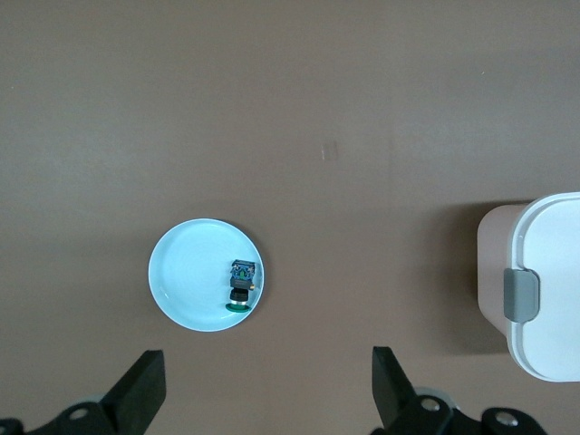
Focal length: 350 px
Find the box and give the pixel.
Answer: (544, 291)
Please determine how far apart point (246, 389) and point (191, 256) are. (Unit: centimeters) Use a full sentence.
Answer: Point (246, 389) and point (191, 256) are 24.5 centimetres apart.
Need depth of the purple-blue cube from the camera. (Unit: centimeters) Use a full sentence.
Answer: I can't see the purple-blue cube here.
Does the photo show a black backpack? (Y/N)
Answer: N
